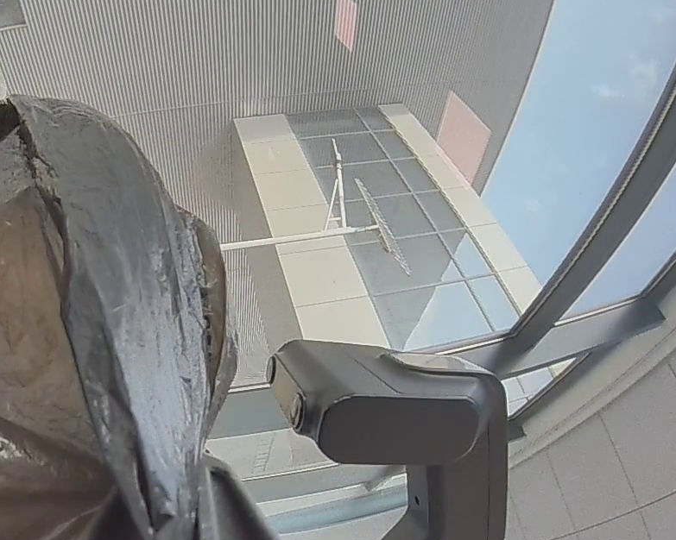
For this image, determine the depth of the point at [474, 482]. The depth is 10.8 inches.
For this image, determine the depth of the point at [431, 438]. The depth is 9.2 inches.
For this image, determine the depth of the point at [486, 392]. The depth is 10.0 inches.
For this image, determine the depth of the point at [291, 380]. The depth is 9.1 inches.
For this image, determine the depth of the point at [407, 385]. The depth is 9.3 inches.
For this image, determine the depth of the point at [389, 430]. The depth is 8.8 inches.
